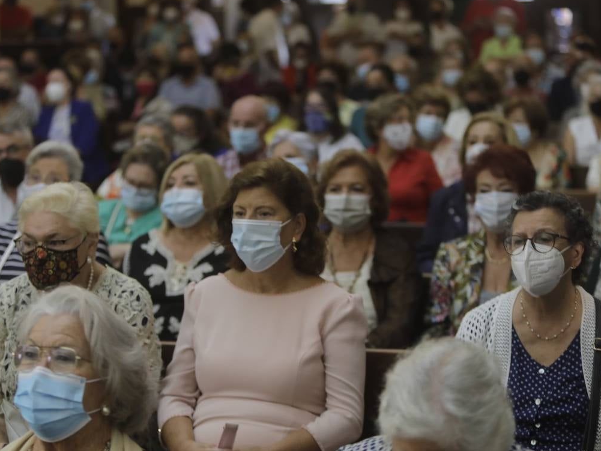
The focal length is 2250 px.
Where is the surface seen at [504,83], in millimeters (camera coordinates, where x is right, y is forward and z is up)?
(1922, 21230, 1340)

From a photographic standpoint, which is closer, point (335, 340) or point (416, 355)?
point (416, 355)

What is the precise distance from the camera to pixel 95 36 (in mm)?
31398

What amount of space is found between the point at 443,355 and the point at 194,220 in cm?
478

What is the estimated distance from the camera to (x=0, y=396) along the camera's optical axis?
700cm

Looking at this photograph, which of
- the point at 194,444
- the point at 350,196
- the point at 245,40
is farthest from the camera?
the point at 245,40

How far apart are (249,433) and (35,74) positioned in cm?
1972

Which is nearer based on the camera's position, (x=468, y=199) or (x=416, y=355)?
(x=416, y=355)

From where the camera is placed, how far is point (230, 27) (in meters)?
34.2

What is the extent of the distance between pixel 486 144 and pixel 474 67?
748 cm

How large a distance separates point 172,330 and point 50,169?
2.00m

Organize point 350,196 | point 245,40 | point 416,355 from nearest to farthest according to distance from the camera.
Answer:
point 416,355 < point 350,196 < point 245,40

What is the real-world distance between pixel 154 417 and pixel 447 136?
7.63 metres

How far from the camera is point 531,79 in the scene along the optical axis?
2255cm

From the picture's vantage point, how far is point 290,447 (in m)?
6.54

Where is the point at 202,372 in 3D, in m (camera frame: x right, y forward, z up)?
(-0.30, 6.94, -0.45)

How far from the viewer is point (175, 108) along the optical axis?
15258mm

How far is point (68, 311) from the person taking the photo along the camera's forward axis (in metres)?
5.61

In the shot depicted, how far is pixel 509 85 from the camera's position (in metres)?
23.2

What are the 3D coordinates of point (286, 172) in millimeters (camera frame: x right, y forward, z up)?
(-46, 7246, 170)

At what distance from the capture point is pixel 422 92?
15417mm

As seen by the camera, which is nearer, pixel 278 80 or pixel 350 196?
pixel 350 196

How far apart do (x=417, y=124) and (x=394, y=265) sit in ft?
20.0
